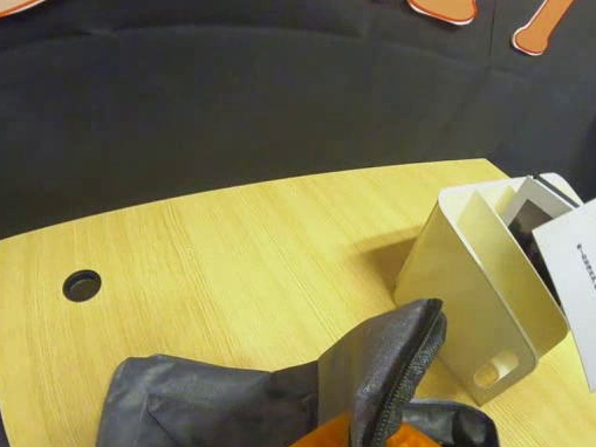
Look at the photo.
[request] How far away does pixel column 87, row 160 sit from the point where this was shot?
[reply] 48.7 cm
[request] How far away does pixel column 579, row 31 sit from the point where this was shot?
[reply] 59.3 cm
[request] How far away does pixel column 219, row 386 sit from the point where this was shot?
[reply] 35.7 cm
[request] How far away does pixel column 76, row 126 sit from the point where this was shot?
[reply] 43.4 cm
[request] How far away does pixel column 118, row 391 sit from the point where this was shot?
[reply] 32.8 cm
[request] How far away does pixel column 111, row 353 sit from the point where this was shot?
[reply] 40.4 cm
